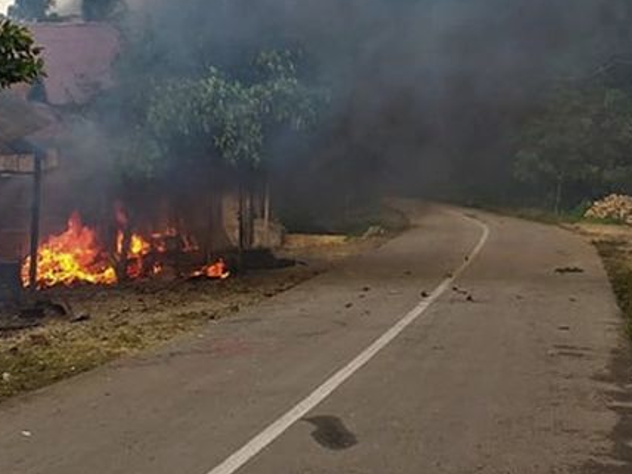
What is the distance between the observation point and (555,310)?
14.3 m

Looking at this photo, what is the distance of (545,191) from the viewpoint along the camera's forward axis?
52.4 metres

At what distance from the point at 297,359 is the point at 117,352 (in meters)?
1.98

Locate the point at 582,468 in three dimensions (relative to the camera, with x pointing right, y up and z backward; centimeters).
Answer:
(154, -132, -661)

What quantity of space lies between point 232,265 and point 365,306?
683 cm

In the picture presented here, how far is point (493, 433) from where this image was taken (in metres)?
7.53

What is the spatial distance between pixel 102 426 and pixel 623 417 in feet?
12.0

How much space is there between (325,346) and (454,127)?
110 feet

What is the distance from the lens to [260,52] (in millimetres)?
19227

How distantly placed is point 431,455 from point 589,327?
21.2 ft

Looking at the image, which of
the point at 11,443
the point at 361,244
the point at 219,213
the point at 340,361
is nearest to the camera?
the point at 11,443

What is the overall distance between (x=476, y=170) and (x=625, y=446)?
45.0m

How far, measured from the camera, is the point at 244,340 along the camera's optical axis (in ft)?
38.9

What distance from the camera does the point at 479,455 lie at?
6913 mm

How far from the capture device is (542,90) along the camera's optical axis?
43534mm

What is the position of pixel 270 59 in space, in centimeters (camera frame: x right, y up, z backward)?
(-78, 309, -1906)

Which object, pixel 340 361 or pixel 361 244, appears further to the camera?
pixel 361 244

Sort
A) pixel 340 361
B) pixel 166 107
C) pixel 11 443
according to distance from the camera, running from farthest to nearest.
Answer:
1. pixel 166 107
2. pixel 340 361
3. pixel 11 443

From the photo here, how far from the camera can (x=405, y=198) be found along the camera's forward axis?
48660 mm

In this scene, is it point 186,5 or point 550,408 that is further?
point 186,5

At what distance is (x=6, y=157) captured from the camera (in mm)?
19715

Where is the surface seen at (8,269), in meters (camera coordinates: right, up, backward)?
(-5.39, -0.55, -19.49)
